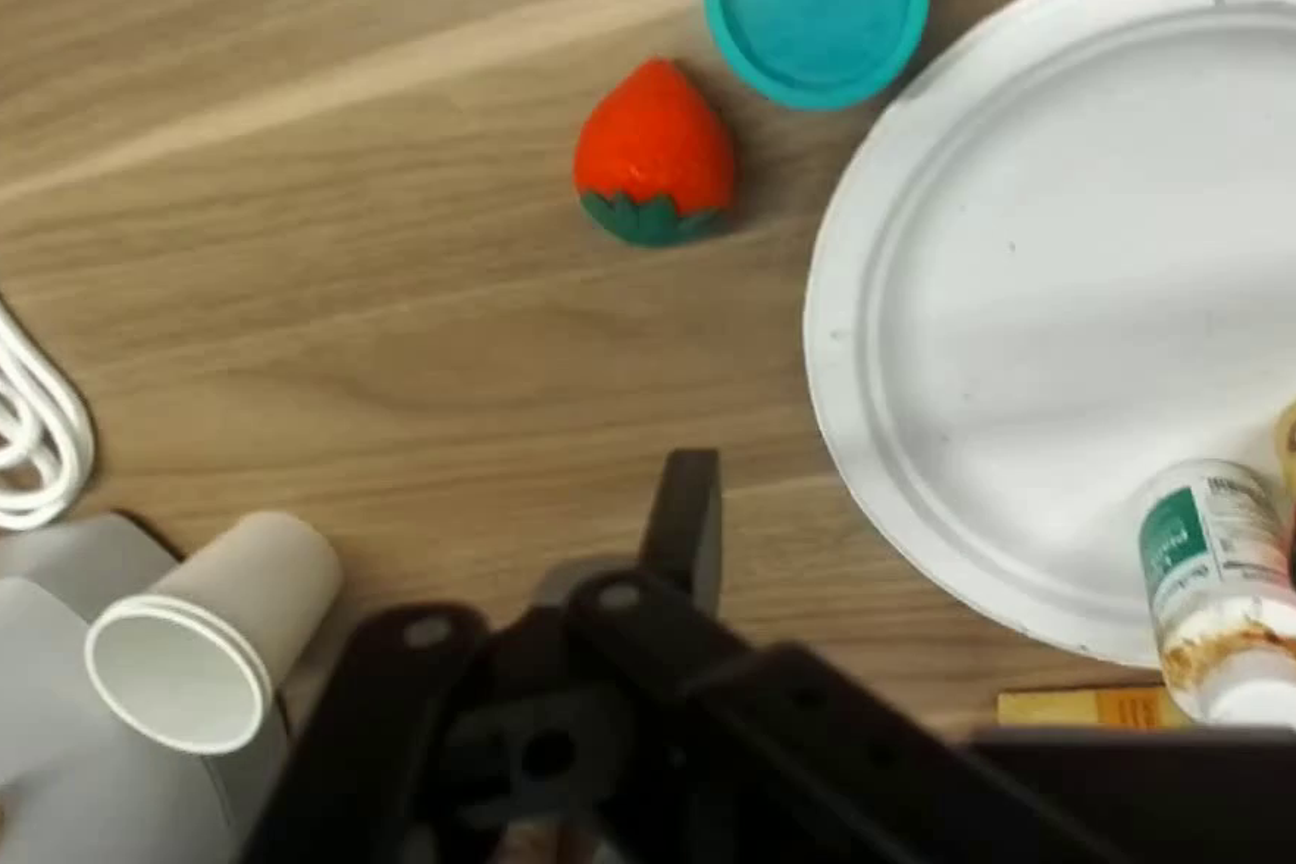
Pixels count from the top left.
Prompt: In three-dimensional space, how far apart are the white plate near 1186,172 and the strawberry toy near 657,150?
Response: about 14.2 cm

Prompt: will need to grip the strawberry toy near 657,150, how wide is it
Response: about 4.4 cm

